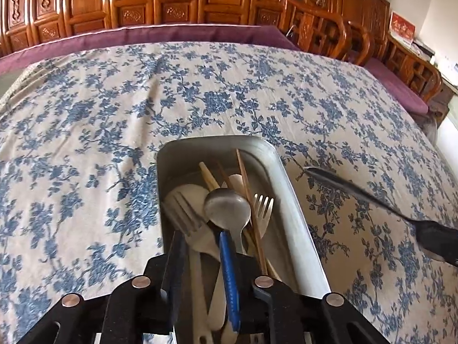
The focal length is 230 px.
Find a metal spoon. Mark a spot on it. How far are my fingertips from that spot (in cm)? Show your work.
Where the fingertips would meet: pixel (202, 240), depth ≈ 13.1 cm
Metal spoon: pixel (226, 211), depth ≈ 21.6 cm
Ahead = object depth − fingertip depth = 21.6 − 13.1 = 8.5 cm
Right of the fingertips ≈ 2.3 cm
Down from the fingertips ≈ -0.5 cm
Straight-line distance = √(ahead² + right² + down²) = √(8.5² + 2.3² + (-0.5)²) = 8.8 cm
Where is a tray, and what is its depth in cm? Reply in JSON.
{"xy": [298, 217], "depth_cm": 19.2}
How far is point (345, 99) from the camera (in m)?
0.428
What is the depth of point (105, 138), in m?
0.302
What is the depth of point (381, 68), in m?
0.929
